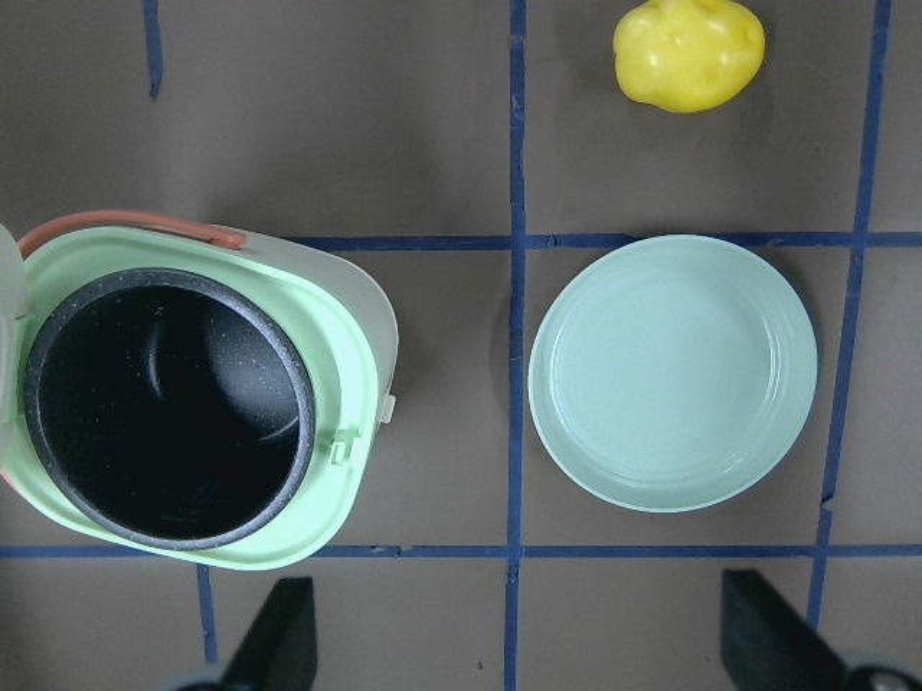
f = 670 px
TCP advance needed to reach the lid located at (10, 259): 15 cm
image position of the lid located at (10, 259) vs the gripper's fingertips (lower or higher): Higher
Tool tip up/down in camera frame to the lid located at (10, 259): Up
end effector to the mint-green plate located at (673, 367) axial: 32 cm
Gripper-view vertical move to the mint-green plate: Up
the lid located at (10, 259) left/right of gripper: Left
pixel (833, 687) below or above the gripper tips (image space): Below
